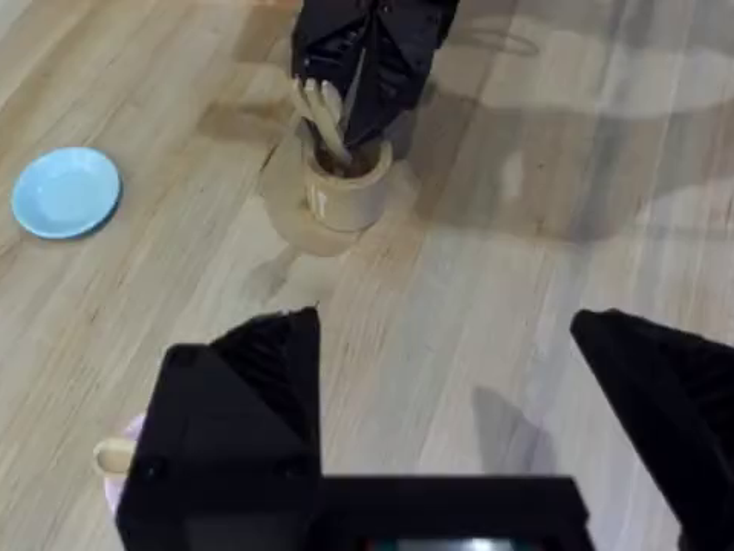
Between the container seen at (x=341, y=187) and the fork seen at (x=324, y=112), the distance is 4.7cm.
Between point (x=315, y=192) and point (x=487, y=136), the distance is 15.8cm.
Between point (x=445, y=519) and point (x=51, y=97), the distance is 49.1cm.
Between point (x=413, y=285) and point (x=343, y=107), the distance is 12.9cm.
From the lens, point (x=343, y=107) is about 35.0cm away.
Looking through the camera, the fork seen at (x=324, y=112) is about 34.3cm away.
